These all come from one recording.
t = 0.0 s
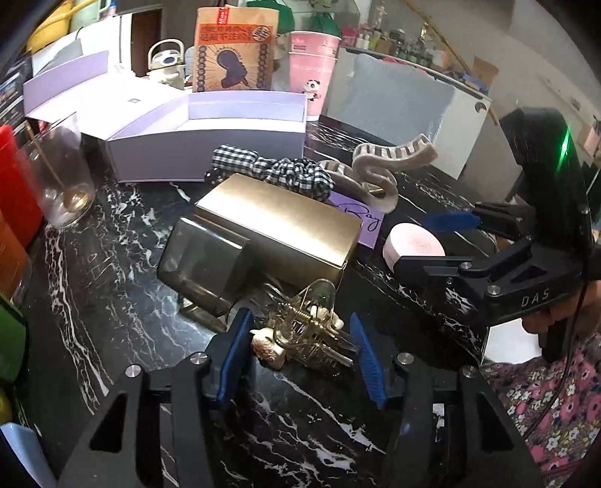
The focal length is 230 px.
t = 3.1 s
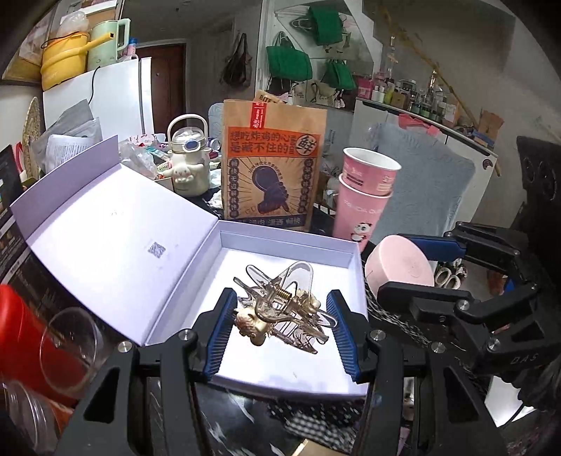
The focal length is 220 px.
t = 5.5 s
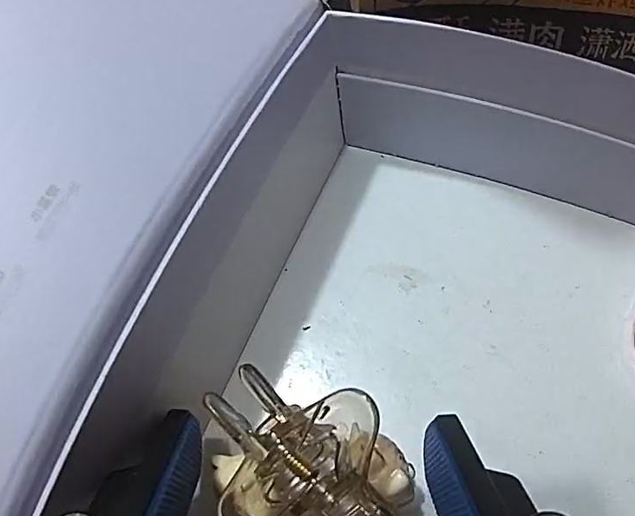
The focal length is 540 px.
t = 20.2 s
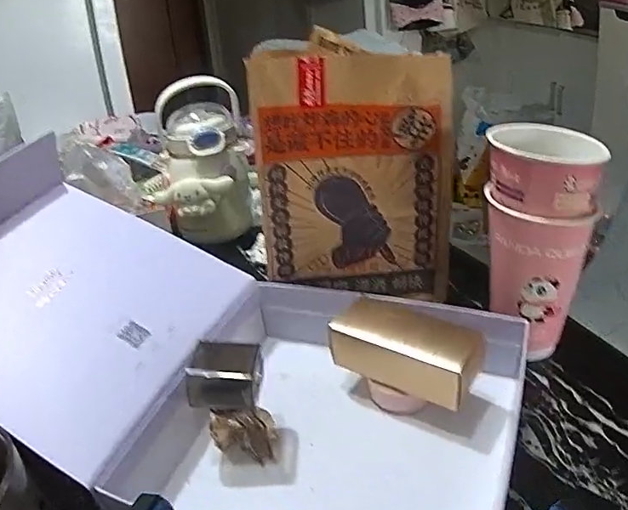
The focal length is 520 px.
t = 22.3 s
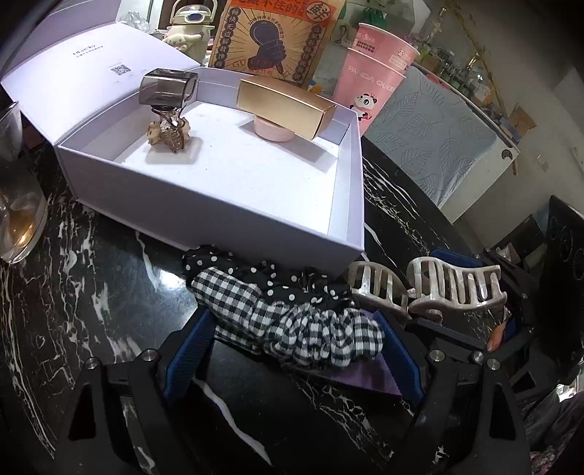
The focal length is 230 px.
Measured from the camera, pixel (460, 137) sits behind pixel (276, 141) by 0.335 metres.
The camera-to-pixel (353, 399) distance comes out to 0.116 metres.
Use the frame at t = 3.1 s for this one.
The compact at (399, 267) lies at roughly 0.113 metres from the camera.
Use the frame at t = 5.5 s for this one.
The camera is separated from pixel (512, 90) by 0.137 metres.
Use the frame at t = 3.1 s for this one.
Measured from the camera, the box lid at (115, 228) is 0.221 metres away.
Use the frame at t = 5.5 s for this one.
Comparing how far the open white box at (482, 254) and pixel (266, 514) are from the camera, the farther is the open white box at (482, 254).
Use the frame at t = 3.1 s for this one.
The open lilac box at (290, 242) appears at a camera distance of 0.334 metres.
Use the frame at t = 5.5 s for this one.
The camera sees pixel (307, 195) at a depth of 0.164 metres.
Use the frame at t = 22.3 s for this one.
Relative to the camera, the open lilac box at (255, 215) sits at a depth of 0.099 metres.
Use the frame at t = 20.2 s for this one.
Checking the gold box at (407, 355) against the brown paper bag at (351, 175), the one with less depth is the gold box.
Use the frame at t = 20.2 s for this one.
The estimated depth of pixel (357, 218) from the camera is 0.420 metres.
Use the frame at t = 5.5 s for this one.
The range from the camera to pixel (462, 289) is 0.151 metres.
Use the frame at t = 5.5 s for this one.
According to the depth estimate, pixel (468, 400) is 0.135 metres from the camera.
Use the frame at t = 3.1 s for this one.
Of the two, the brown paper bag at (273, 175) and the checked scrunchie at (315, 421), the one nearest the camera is the checked scrunchie.
